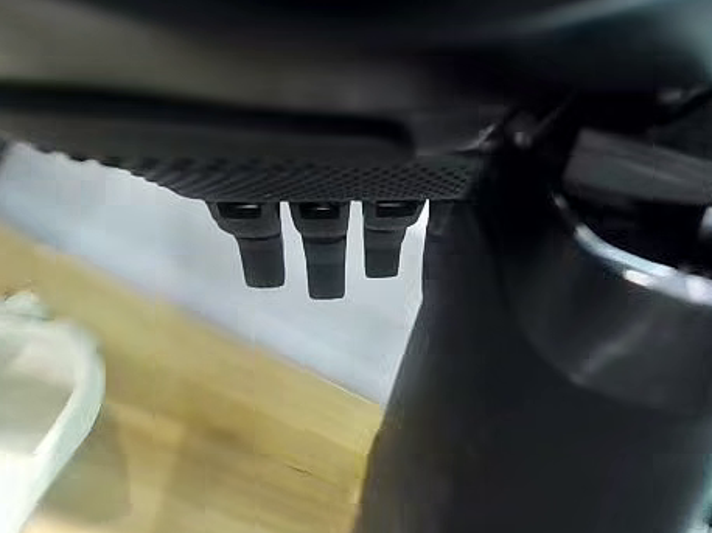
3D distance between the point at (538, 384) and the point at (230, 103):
0.053 meters
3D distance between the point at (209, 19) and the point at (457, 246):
0.042 meters
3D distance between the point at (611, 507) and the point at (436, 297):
0.036 meters
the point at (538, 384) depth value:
0.062 meters
